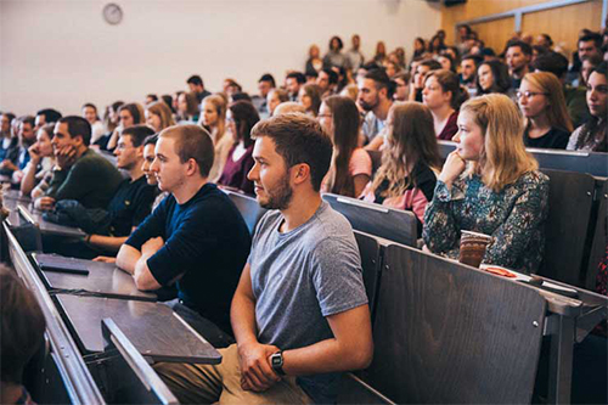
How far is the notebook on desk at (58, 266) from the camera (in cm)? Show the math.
Edge pixels: (35, 261), (88, 266)
Actual size ≈ 18.4 cm
Size in pixels = sqrt((88 - 35)^2 + (266 - 261)^2) = 53 px
Focal length ≈ 610 px
Distance from the camera = focal length * actual size / size in pixels = 610 * 18.4 / 53 = 211.8 cm
